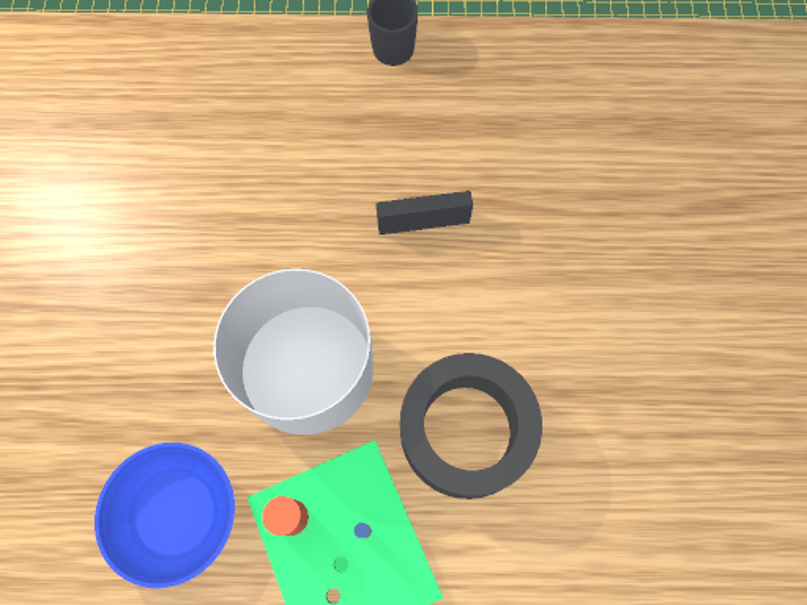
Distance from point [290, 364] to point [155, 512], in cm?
About 16.5 centimetres.

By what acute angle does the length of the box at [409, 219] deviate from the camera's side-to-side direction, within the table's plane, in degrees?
About 8 degrees.

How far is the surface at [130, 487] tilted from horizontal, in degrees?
About 46 degrees.

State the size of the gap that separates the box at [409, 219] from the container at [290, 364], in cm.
About 8.5 centimetres.

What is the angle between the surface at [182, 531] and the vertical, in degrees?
About 90 degrees.

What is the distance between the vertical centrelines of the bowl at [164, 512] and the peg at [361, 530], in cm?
About 15.8 centimetres.

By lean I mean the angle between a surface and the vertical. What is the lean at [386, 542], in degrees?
About 90 degrees.

